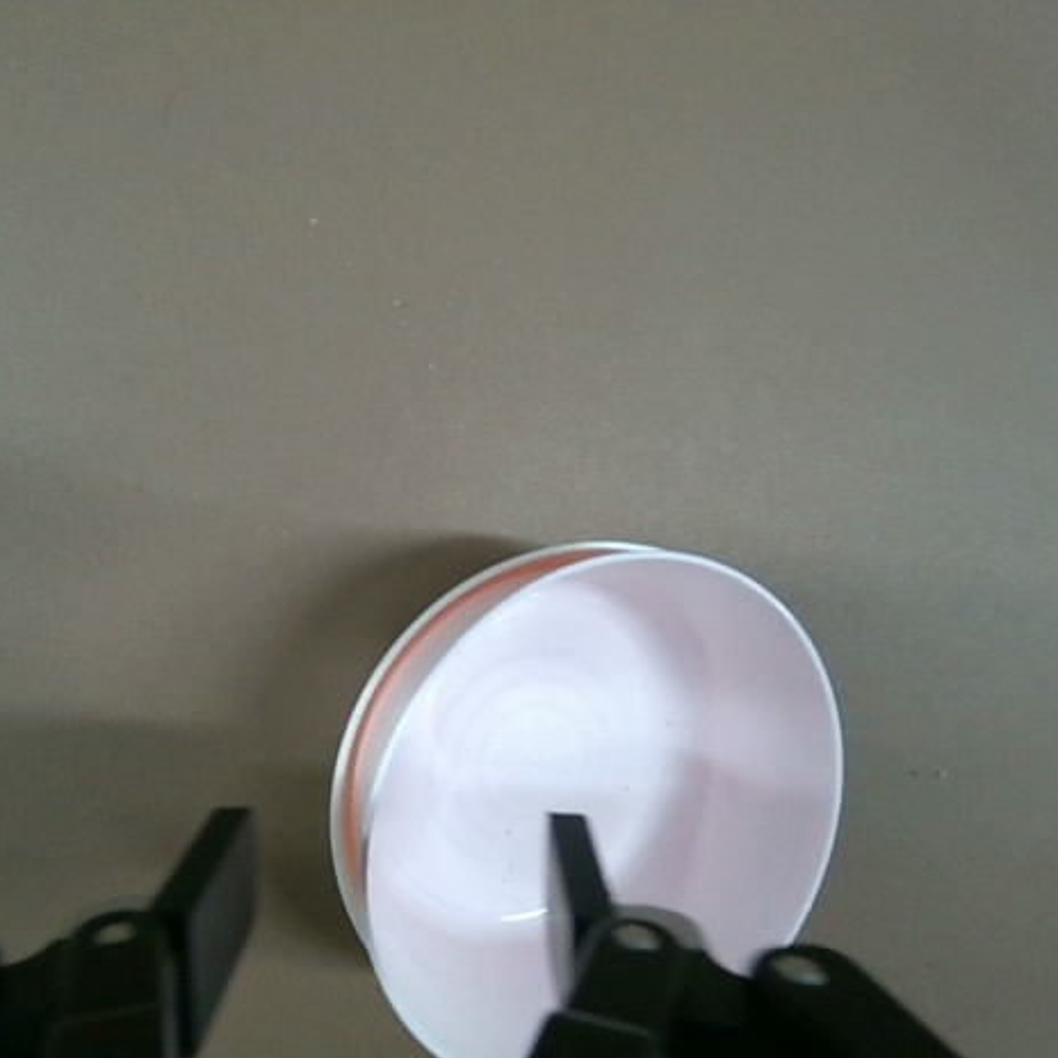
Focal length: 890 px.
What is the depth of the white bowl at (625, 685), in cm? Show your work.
True size ≈ 12.3 cm
Opposite edges: (347, 903), (822, 670)
Size in the image = sqrt((822 - 347)^2 + (903 - 670)^2) = 529 px
Distance from the camera = focal length * true size / size in the image = 890 * 12.3 / 529 = 20.7 cm
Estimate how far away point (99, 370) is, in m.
0.208
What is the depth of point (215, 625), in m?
0.216
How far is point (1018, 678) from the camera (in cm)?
27.2
